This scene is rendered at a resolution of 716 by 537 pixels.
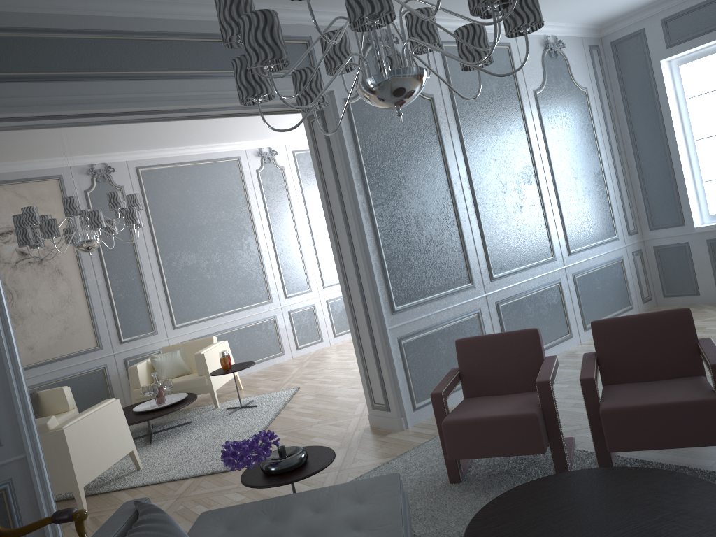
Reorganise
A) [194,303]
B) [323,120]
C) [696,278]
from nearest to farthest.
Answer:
[323,120] < [696,278] < [194,303]

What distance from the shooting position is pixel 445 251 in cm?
442

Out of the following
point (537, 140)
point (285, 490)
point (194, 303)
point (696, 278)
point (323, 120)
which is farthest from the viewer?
point (194, 303)

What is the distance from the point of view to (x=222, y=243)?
7.35 meters

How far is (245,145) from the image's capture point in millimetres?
7656

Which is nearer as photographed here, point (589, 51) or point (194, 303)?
point (589, 51)

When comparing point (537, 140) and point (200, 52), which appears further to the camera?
point (537, 140)

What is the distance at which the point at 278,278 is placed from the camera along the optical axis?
7.74 m

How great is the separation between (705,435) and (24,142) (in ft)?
18.1

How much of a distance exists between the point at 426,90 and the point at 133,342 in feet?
13.7

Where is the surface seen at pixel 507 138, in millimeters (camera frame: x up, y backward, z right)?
(954, -4975, 1204)

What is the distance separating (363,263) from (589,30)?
11.7ft

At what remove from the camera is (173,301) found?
692cm

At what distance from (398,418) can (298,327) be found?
13.0 feet

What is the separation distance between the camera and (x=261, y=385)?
648 centimetres

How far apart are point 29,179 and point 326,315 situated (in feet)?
12.4

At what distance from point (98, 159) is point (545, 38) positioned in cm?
463

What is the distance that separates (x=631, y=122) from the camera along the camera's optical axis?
19.4 feet

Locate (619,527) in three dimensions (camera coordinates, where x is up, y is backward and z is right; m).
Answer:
(-0.82, -1.89, 0.80)

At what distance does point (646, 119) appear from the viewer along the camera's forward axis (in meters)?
5.80

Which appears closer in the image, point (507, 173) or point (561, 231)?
point (507, 173)

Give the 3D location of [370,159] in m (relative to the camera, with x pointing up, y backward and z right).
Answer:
(0.65, -4.10, 0.08)

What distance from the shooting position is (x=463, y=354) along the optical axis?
10.9ft
